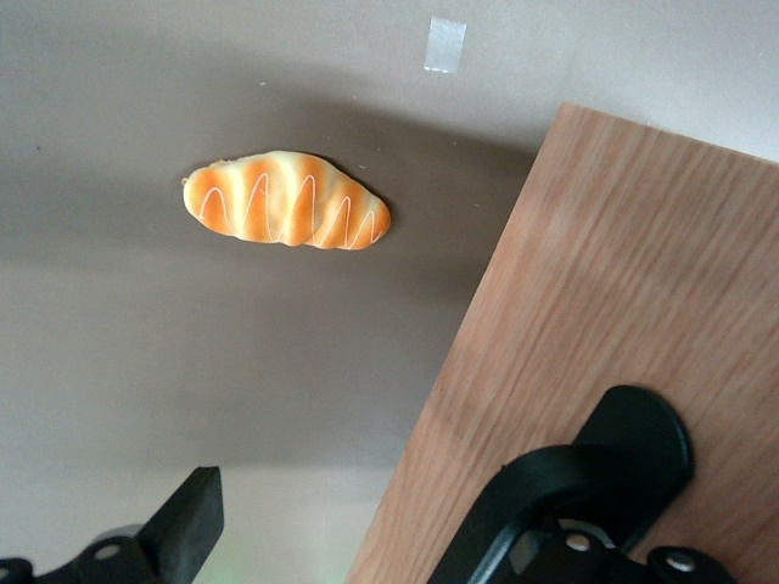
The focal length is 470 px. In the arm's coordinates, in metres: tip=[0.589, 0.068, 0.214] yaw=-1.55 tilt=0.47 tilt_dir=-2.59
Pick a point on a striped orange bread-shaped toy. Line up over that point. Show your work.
Striped orange bread-shaped toy: at (289, 198)
Spot straight below the gripper: (303, 236)
Gap right in the picture ≈ -0.006 m
Gap up in the picture ≈ 0.027 m
Picture right, in the arm's axes = (cos(yaw), sin(yaw)) = (cos(-1.55), sin(-1.55)) = (0.021, -1.000)
Picture up, in the arm's axes = (-sin(yaw), cos(yaw)) = (1.000, 0.021)
Move = gap right × picture right + gap up × picture up = -0.006 × (0.021, -1.000) + 0.027 × (1.000, 0.021) = (0.027, 0.007) m
Goal = tip + move = (0.589, 0.068) + (0.027, 0.007) = (0.616, 0.075) m
Length of the move = √(0.027² + 0.007²) = 0.028 m
Already lined up (within 0.02 m)? 0.028 ≥ 0.02, so no
